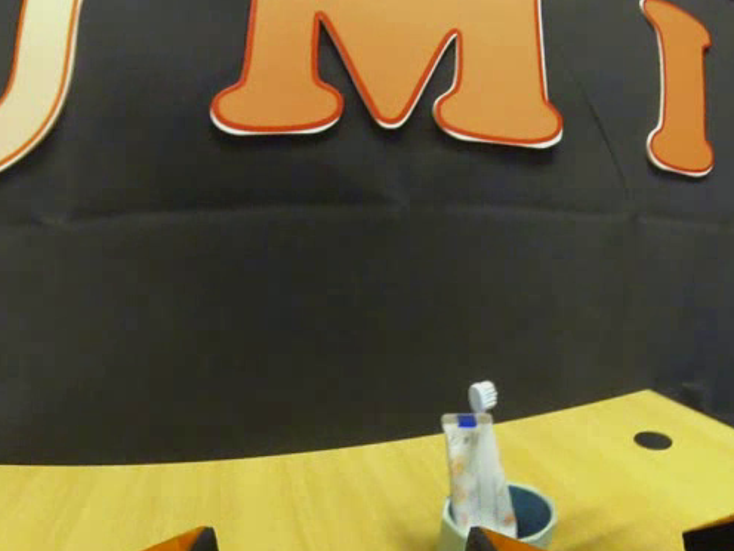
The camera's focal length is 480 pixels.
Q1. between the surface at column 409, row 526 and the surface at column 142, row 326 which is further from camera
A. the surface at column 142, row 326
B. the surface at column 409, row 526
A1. A

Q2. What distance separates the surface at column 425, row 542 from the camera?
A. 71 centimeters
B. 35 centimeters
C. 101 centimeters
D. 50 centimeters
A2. B

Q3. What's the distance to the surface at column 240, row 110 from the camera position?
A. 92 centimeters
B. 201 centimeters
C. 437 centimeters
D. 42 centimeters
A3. D

